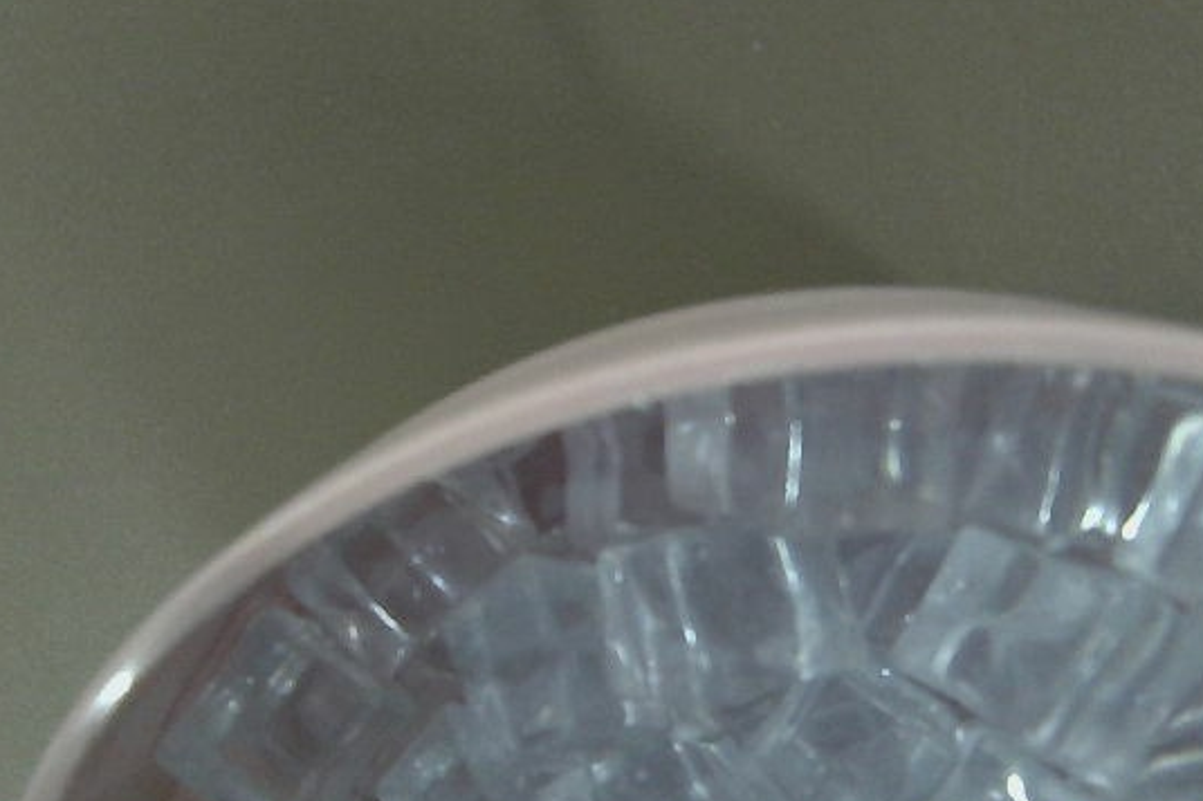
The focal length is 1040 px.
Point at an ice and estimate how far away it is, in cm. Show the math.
Location: (286, 739)
Edge pixels: (212, 679), (362, 793)
Apparent size = √((362 - 212)² + (793 - 679)²) = 188 px
Real size ≈ 2.6 cm
Distance from the camera = focal length · real size / apparent size = 1040 · 2.6 / 188 = 14.4 cm
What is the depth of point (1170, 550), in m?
0.124
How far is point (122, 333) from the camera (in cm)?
18.9
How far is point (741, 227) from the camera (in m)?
0.175
